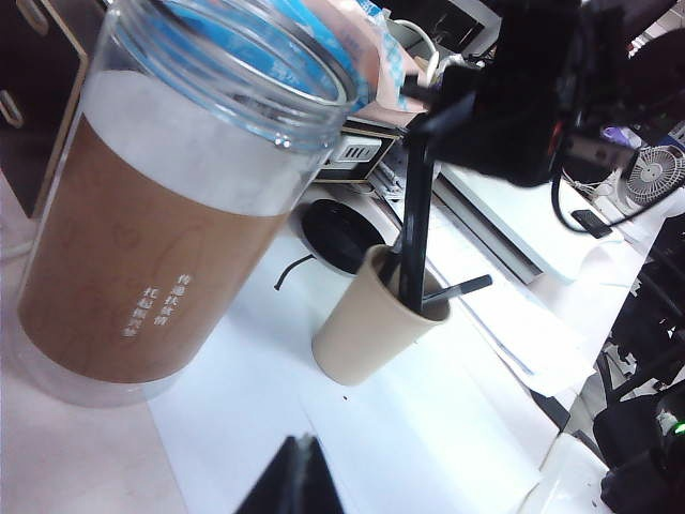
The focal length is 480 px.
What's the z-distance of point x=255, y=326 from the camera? 36.3 cm
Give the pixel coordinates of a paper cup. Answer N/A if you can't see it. x=369, y=337
